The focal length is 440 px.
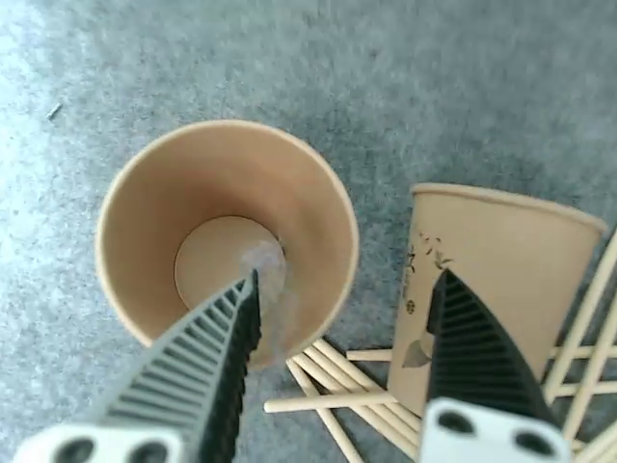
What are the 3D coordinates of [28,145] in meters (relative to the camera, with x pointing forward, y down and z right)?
(0.205, -0.039, -0.126)

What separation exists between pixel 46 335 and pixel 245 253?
0.095m

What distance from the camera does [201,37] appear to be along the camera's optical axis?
208 mm

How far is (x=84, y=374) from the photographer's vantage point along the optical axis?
0.654 feet

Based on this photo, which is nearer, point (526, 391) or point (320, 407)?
point (526, 391)

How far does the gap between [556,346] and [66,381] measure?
22.6 cm

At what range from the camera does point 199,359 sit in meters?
0.095

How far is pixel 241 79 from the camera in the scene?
0.683 ft

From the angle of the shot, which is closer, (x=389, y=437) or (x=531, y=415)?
(x=531, y=415)

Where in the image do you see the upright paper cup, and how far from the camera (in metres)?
(223, 242), 0.199 metres

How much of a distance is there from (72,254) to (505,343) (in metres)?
0.177

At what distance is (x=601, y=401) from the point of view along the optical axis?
20.4 centimetres

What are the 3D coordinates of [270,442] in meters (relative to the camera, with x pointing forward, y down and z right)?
(0.199, 0.096, -0.013)

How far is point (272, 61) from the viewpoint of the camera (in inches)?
8.26

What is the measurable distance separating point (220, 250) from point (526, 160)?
161 mm

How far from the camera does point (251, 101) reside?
0.685ft

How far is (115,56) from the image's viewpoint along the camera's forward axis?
0.207m
